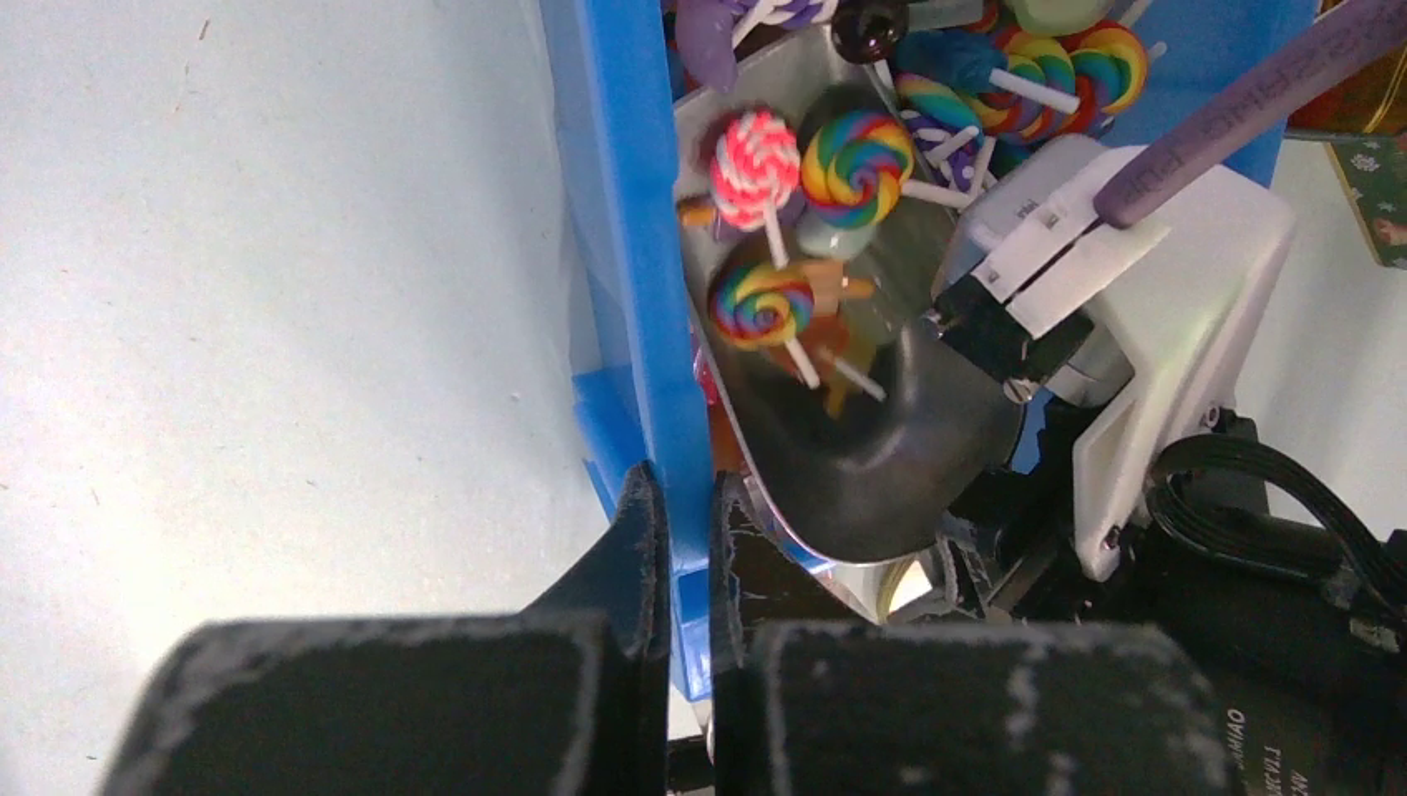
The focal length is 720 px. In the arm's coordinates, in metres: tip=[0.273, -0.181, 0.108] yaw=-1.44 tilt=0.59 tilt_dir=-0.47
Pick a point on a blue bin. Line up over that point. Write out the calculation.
Blue bin: at (1238, 40)
Spot straight below the gripper: (590, 337)
Error right in the image ≈ 0.126 m
Error up in the image ≈ 0.086 m
Image right, in the arm's axes = (cos(yaw), sin(yaw)) = (cos(-1.44), sin(-1.44)) = (0.130, -0.991)
Image up, in the arm's axes = (-sin(yaw), cos(yaw)) = (0.991, 0.130)
Move = error right * image right + error up * image up = 0.126 * (0.130, -0.991) + 0.086 * (0.991, 0.130) = (0.102, -0.114) m
New position = tip + move = (0.273, -0.181) + (0.102, -0.114) = (0.375, -0.295) m
Distance to move = sqrt(0.102^2 + (-0.114)^2) = 0.153 m
Lined up before moving (within 0.02 m)? 0.153 >= 0.02, so no
